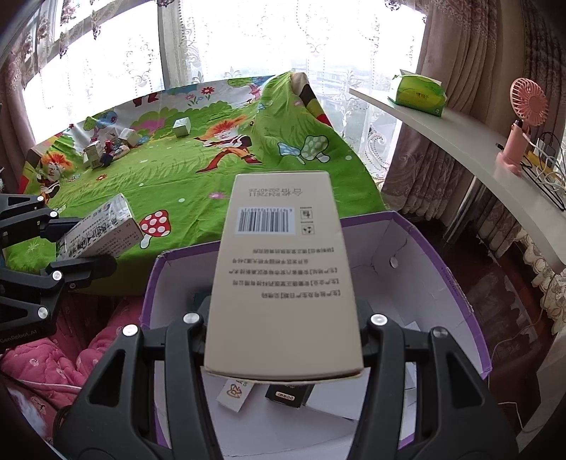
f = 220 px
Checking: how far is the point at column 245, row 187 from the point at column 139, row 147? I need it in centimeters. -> The actual distance between the point at column 245, row 187 and the point at column 139, row 147 is close to 60.1 centimeters.
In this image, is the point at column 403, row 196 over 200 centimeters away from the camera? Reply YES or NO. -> NO
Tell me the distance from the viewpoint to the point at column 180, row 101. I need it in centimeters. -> The range from the camera to the point at column 180, row 101 is 57.5 centimeters.
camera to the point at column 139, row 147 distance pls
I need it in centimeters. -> Along the camera's viewing axis, the point at column 139, row 147 is 50.1 centimeters out.
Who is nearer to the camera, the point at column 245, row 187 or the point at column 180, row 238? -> Of the point at column 245, row 187 and the point at column 180, row 238, the lower depth value goes to the point at column 245, row 187.
